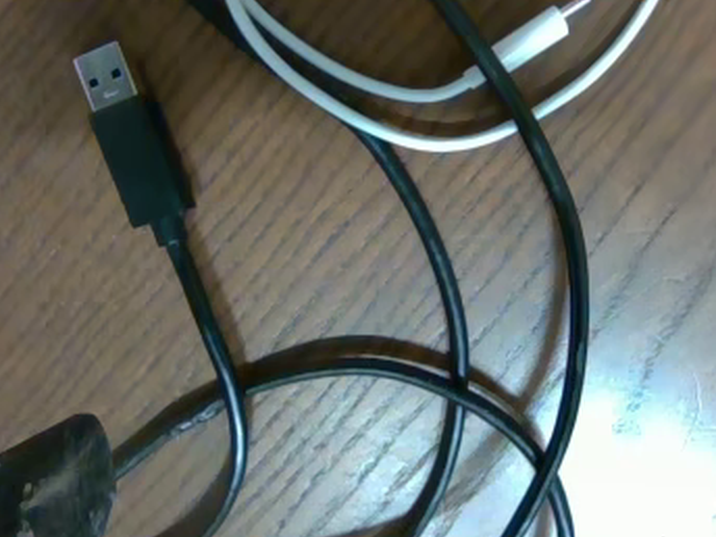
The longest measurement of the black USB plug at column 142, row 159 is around 0.045 metres.
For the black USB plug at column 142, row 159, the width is 0.015 metres.
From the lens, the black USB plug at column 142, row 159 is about 0.149 metres away.
